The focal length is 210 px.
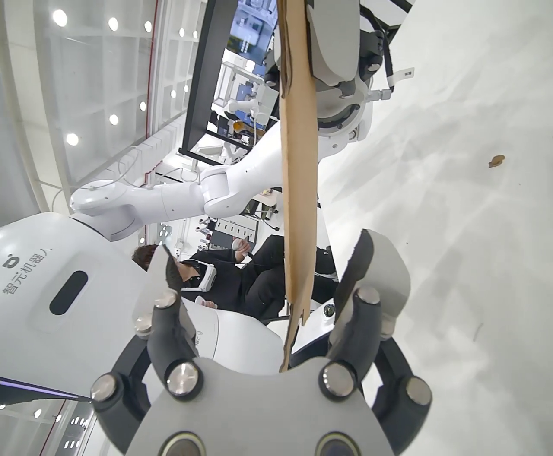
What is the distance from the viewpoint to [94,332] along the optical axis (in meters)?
0.297

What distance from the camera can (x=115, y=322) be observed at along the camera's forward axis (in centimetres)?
32.4

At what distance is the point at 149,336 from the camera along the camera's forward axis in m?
0.071

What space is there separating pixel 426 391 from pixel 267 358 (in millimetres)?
415

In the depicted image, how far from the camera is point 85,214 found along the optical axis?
0.425 m

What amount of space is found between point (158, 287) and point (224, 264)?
1003mm

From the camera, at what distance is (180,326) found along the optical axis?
7.6 centimetres

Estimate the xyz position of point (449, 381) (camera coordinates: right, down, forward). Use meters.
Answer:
(0.153, 0.126, 0.163)

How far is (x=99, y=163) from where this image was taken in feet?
13.259

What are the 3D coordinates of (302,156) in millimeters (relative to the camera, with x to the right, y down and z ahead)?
(17, -38, 106)

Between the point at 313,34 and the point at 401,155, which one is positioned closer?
the point at 313,34

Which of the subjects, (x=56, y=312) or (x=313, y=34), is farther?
(x=56, y=312)

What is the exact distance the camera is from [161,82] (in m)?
4.466

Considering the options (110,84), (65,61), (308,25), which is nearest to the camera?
(308,25)

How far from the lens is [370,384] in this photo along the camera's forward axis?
231mm

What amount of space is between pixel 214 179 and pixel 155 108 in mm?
5496

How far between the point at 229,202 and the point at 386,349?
1.376 feet

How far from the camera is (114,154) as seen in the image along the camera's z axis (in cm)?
433.1

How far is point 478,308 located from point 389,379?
0.159 meters

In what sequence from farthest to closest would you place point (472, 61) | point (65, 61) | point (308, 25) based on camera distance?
point (65, 61), point (472, 61), point (308, 25)

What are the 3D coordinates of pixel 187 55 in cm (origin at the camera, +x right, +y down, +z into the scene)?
(-189.9, -414.0, 462.0)

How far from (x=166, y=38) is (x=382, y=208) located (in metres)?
5.939

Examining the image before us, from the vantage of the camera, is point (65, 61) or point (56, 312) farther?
point (65, 61)
